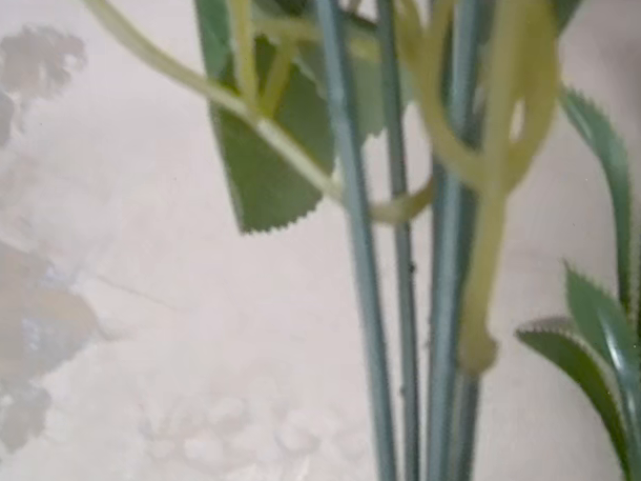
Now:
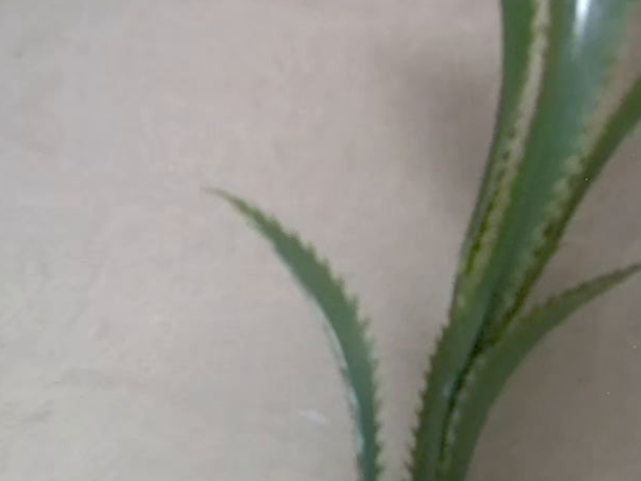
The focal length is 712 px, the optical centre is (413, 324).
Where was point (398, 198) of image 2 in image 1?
[616, 128]
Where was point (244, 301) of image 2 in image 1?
[517, 194]
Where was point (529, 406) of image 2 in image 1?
out of view
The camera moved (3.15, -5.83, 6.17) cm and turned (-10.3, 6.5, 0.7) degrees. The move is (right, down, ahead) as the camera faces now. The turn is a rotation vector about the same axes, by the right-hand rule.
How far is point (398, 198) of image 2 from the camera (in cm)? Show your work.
In image 1: (616, 128)
Lens distortion: small, but non-square pixels can throw off triangulation
Estimated depth ≈ 10.4 cm
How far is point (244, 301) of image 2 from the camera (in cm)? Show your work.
In image 1: (517, 194)
Lens distortion: small, but non-square pixels can throw off triangulation
Estimated depth ≈ 10.8 cm
